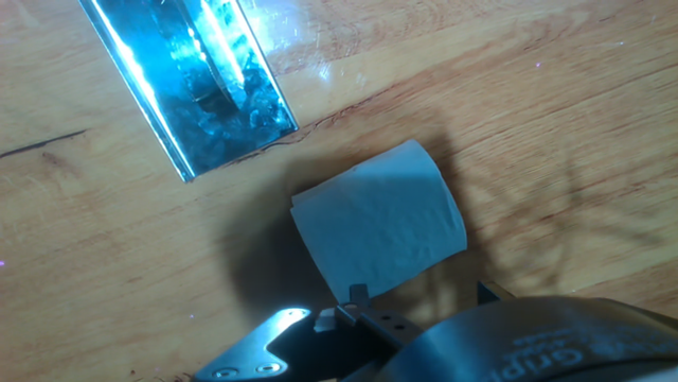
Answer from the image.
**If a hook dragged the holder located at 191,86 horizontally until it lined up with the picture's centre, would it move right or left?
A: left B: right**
B

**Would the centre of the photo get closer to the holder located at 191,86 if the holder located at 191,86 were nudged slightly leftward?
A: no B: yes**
A

